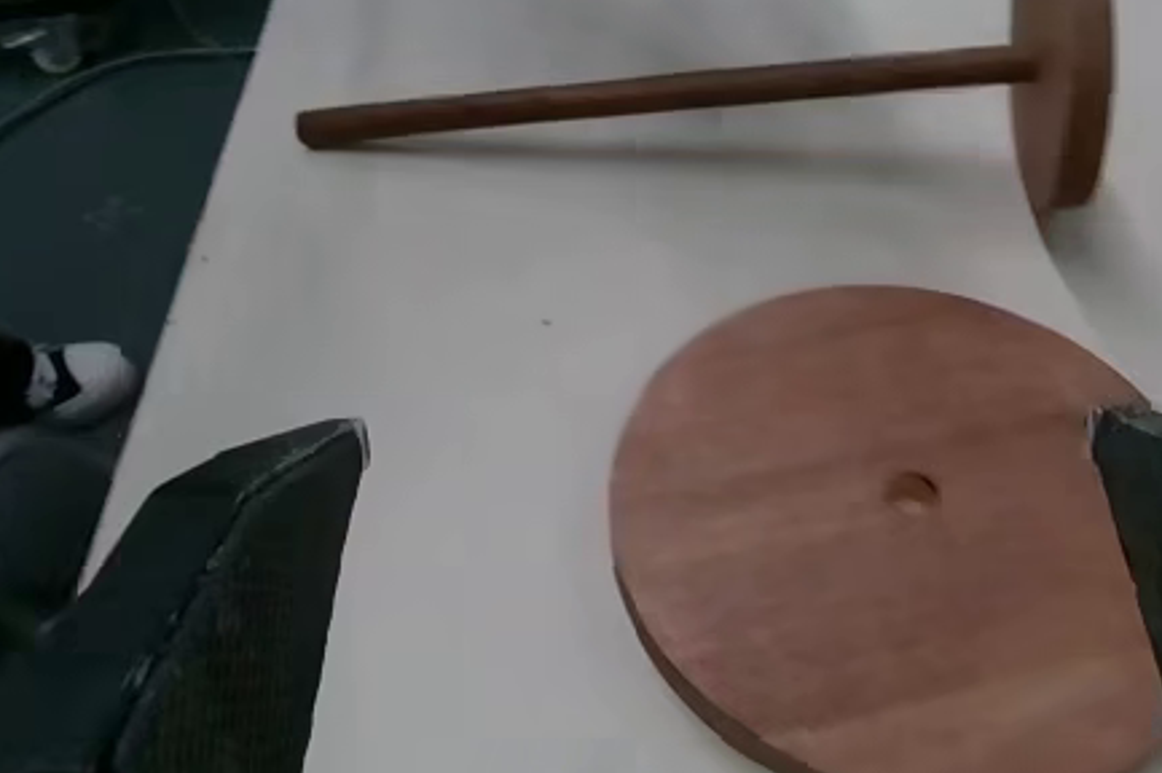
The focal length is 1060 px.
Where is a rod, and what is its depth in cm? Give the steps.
Pixel: (967, 68)
Edges: (298, 130), (1033, 60)
Apparent span = √((1033 − 298)² + (130 − 60)²) = 738 px
True span ≈ 22.7 cm
Distance from the camera = focal length × true span / apparent span = 1060 × 22.7 / 738 = 32.6 cm
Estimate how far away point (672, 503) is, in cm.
24.0
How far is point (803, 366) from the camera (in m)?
0.268
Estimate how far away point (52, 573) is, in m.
0.396
